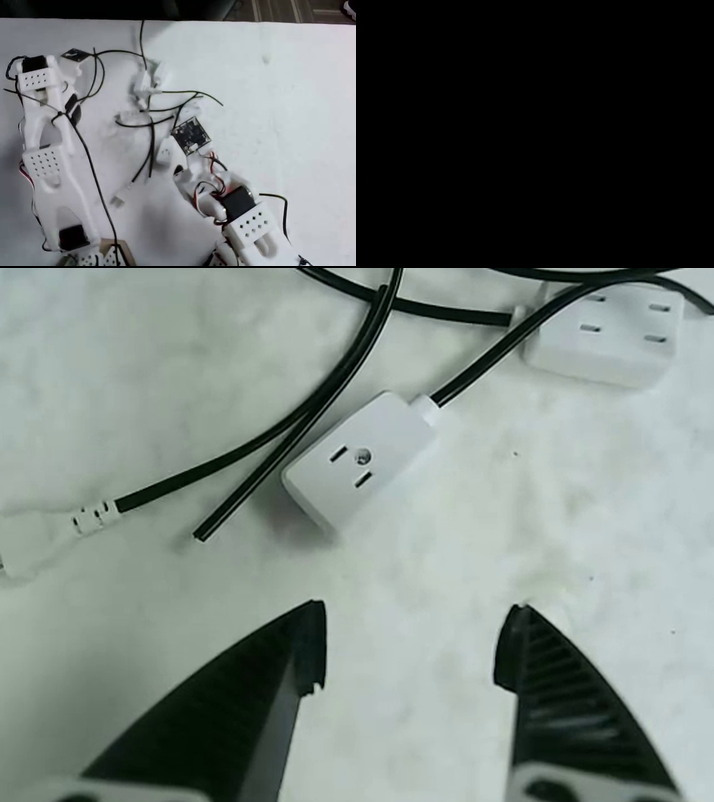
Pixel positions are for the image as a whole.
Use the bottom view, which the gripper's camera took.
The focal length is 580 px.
- How distant is the spot at (78, 572) from the double outlet at (611, 330) (mm)?
- 199 mm.
- Estimate how far the loose plug at (20, 544) lies from the single outlet at (360, 458) in the physical scene. (in mm)
- 116 mm.
- please estimate depth for the single outlet at (360, 458)
(in mm)
- 187 mm.
- Compute the norm of the vector from the spot at (186, 336) to the spot at (91, 270). (in mm)
- 45 mm.
- Find the real distance, not the image one, between the spot at (421, 529) and the spot at (98, 681). (in mm)
- 119 mm.
- how far away is the spot at (394, 504) from the spot at (207, 711)
(in mm)
- 122 mm.
- Does the loose plug at (20, 544) appear deeper in the image than the spot at (207, 711)?
- Yes.
- For this image, determine the depth of the double outlet at (611, 330). (in mm)
- 196 mm.
